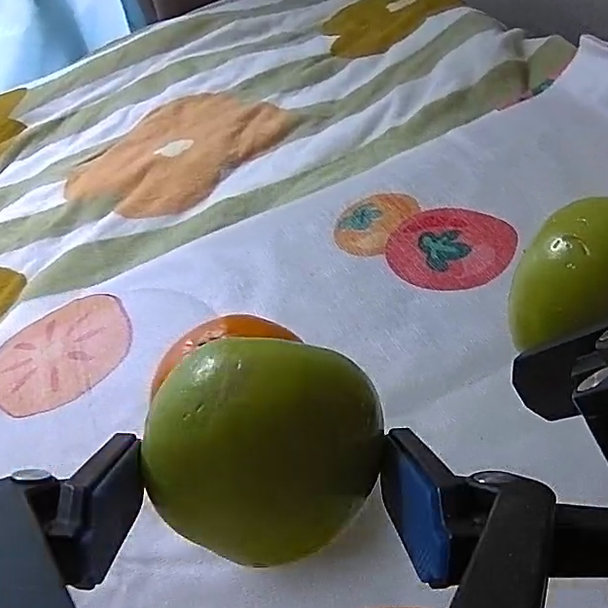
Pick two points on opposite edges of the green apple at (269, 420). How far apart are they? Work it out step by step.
Physical size ≈ 4.5 cm
Endpoints: (211, 551), (304, 342)
Size in the image = √((304 - 211)² + (551 - 342)²) = 229 px
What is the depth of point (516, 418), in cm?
23.6
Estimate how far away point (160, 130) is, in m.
0.930
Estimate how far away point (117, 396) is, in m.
0.304
